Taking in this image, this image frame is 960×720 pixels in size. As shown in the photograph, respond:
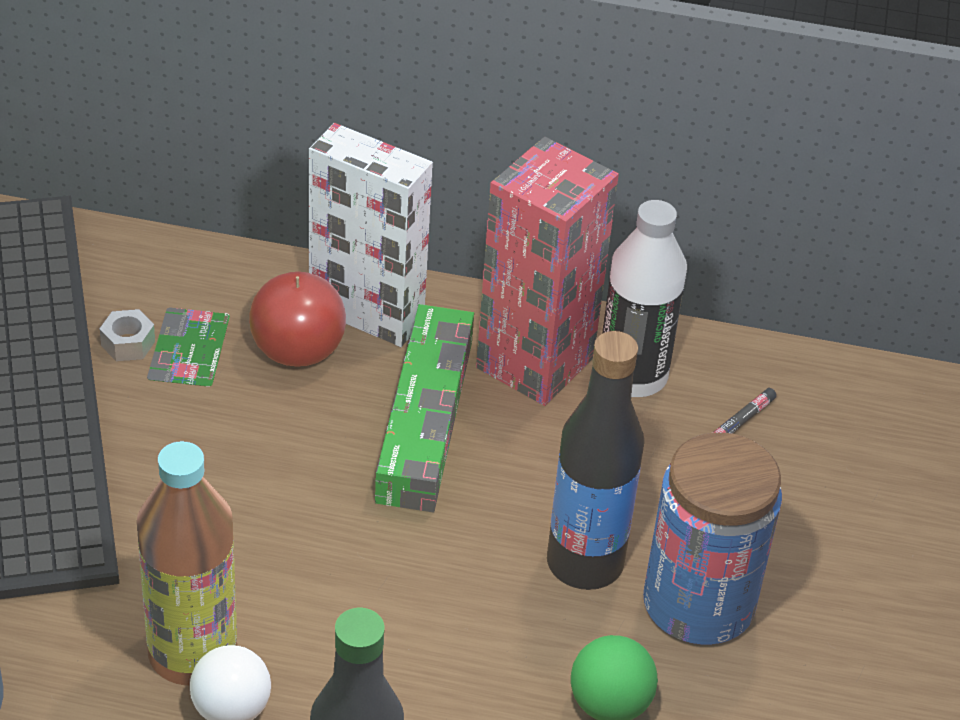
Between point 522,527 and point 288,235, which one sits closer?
point 522,527

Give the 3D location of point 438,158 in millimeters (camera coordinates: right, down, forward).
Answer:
(-42, -202, 2162)

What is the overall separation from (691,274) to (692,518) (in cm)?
72.2

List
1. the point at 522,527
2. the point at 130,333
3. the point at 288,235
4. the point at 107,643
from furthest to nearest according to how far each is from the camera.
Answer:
the point at 288,235, the point at 130,333, the point at 522,527, the point at 107,643

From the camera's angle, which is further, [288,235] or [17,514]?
[288,235]

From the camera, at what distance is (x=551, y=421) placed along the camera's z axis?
5.762 ft

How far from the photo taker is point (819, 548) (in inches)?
66.02

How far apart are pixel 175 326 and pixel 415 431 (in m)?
0.25

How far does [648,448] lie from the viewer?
174.1cm

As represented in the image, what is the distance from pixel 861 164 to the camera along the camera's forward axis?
206.4cm

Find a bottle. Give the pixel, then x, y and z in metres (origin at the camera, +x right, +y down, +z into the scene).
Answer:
(648,294), at (0.133, -0.052, 1.698)

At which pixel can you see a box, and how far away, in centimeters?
(424,409), 170.6 centimeters

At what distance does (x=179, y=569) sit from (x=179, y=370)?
34.3cm

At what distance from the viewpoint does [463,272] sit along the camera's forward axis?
2.26m

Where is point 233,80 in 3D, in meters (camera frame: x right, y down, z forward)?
(-0.245, -0.278, 2.144)

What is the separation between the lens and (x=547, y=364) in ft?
5.69

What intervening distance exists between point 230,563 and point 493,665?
220 millimetres

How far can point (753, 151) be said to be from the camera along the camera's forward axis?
2079 millimetres

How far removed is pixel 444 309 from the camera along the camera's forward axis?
5.864 feet
